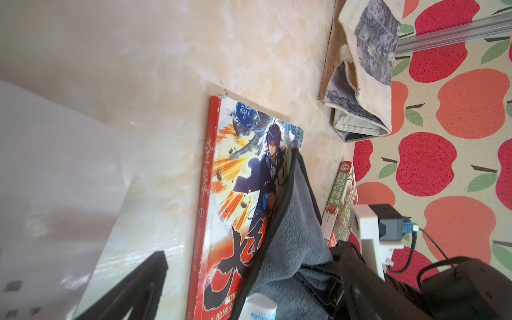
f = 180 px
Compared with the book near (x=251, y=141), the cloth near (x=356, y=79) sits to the right in the photo.
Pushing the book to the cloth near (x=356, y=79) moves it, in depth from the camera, farther
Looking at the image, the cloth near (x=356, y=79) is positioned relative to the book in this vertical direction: up.
